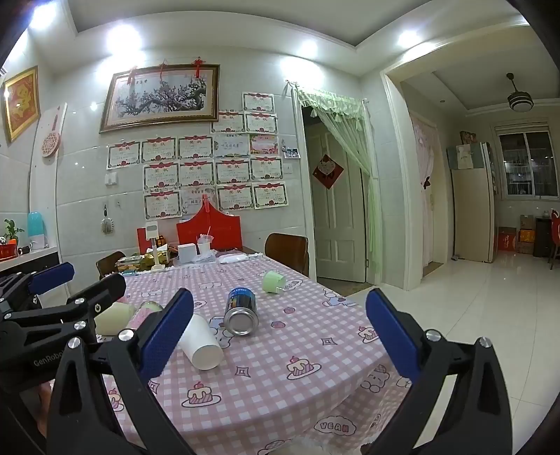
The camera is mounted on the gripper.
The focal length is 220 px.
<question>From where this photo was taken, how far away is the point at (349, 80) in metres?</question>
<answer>1.97</answer>
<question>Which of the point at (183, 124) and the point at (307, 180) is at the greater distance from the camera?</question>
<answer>point at (307, 180)</answer>
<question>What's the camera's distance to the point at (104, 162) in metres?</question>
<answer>1.13</answer>
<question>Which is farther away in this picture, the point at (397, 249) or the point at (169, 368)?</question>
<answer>point at (397, 249)</answer>
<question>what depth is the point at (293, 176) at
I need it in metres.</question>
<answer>1.75</answer>
